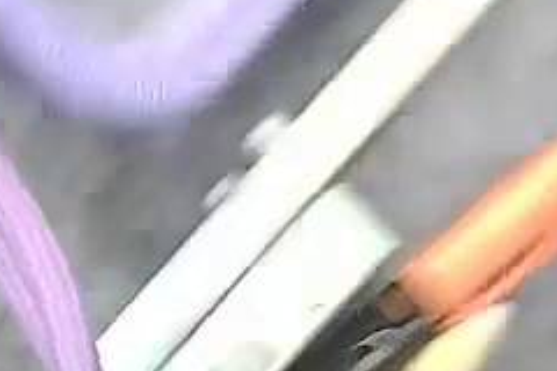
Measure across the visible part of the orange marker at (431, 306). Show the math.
Real size ≈ 1.4 cm
Edges: (399, 270), (450, 328)
Apparent size = √((450 − 399)² + (328 − 270)²) = 77 px
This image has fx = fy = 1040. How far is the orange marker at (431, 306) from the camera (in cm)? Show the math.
Depth = focal length × real size ÷ apparent size = 1040 × 1.4 ÷ 77 = 18.9 cm
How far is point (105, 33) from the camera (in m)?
0.200
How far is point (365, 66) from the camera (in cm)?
19.7
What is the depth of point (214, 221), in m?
0.197
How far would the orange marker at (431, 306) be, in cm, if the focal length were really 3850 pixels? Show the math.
Depth = focal length × real size ÷ apparent size = 3850 × 1.4 ÷ 77 = 70.0 cm
